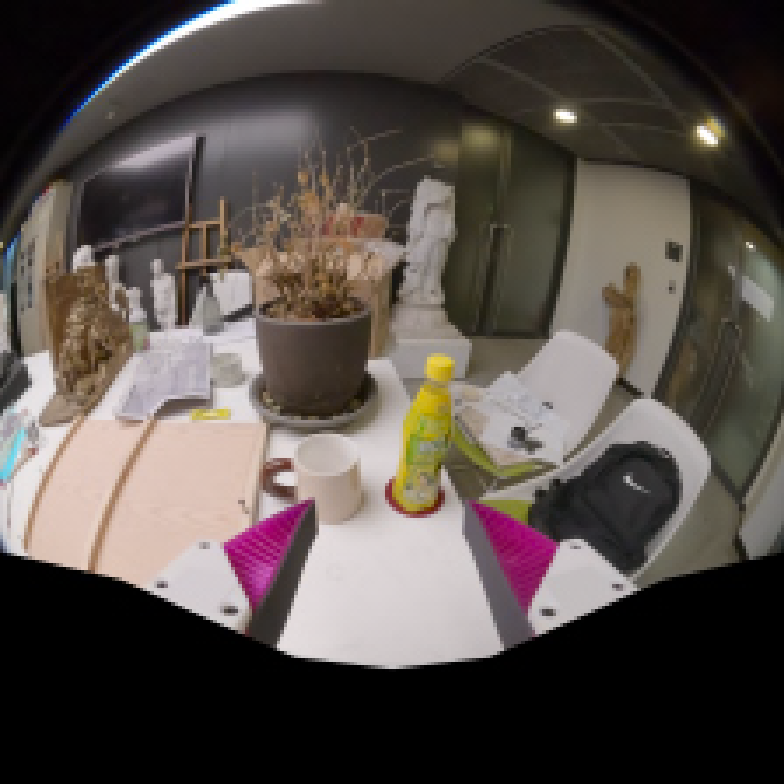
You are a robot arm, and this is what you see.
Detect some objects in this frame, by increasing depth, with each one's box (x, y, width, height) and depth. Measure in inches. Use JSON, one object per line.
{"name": "yellow bottle", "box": [392, 354, 63, 160], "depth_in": 13.3}
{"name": "white mug", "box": [262, 434, 98, 88], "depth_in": 17.1}
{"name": "gray plant pot", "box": [256, 301, 115, 115], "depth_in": 19.8}
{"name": "black backpack", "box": [528, 441, 154, 133], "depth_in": 21.9}
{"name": "gray plant saucer", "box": [248, 374, 130, 56], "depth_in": 23.8}
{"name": "white chair", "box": [455, 329, 165, 161], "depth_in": 42.5}
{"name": "white statue", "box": [150, 259, 28, 73], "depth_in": 72.7}
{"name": "white statue", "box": [399, 178, 59, 130], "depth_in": 76.7}
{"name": "wooden statue", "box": [602, 262, 38, 116], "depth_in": 95.7}

